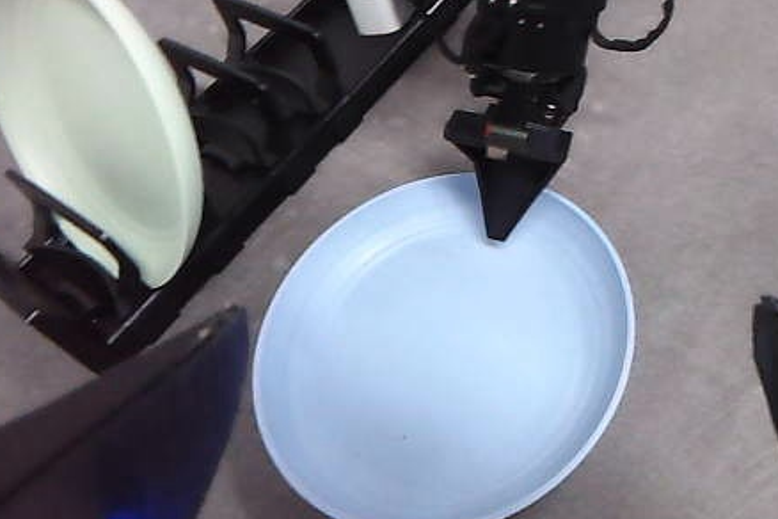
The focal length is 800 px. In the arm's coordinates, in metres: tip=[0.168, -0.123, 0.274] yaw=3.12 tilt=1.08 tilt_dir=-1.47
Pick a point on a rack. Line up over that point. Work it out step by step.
Rack: pixel (258, 118)
Spot straight below the gripper: below the picture
Offset right in the picture ≈ -0.218 m
Offset up in the picture ≈ 0.308 m
Picture right, in the arm's axes = (cos(yaw), sin(yaw)) = (cos(3.12), sin(3.12)) = (-1.000, 0.022)
Picture up, in the arm's axes = (-sin(yaw), cos(yaw)) = (-0.022, -1.000)
Move = offset right × picture right + offset up × picture up = -0.218 × (-1.000, 0.022) + 0.308 × (-0.022, -1.000) = (0.211, -0.313) m
New position = tip + move = (0.168, -0.123) + (0.211, -0.313) = (0.379, -0.436) m
Distance to move = √(0.211² + (-0.313)²) = 0.377 m
Already lined up (within 0.02 m)? 0.377 ≥ 0.02, so no
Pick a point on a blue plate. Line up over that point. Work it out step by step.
Blue plate: pixel (444, 359)
Spot straight below the gripper: below the picture
Offset right in the picture ≈ -0.090 m
Offset up in the picture ≈ 0.134 m
Picture right, in the arm's axes = (cos(yaw), sin(yaw)) = (cos(3.12), sin(3.12)) = (-1.000, 0.022)
Picture up, in the arm's axes = (-sin(yaw), cos(yaw)) = (-0.022, -1.000)
Move = offset right × picture right + offset up × picture up = -0.090 × (-1.000, 0.022) + 0.134 × (-0.022, -1.000) = (0.087, -0.136) m
New position = tip + move = (0.168, -0.123) + (0.087, -0.136) = (0.255, -0.259) m
Distance to move = √(0.087² + (-0.136)²) = 0.161 m
Already lined up (within 0.02 m)? 0.161 ≥ 0.02, so no
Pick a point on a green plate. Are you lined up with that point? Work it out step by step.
Green plate: pixel (89, 128)
Spot straight below the gripper: below the picture
Offset right in the picture ≈ -0.295 m
Offset up in the picture ≈ 0.269 m
Picture right, in the arm's axes = (cos(yaw), sin(yaw)) = (cos(3.12), sin(3.12)) = (-1.000, 0.022)
Picture up, in the arm's axes = (-sin(yaw), cos(yaw)) = (-0.022, -1.000)
Move = offset right × picture right + offset up × picture up = -0.295 × (-1.000, 0.022) + 0.269 × (-0.022, -1.000) = (0.289, -0.275) m
New position = tip + move = (0.168, -0.123) + (0.289, -0.275) = (0.457, -0.398) m
Distance to move = √(0.289² + (-0.275)²) = 0.399 m
Lined up (within 0.02 m)? 0.399 ≥ 0.02, so no
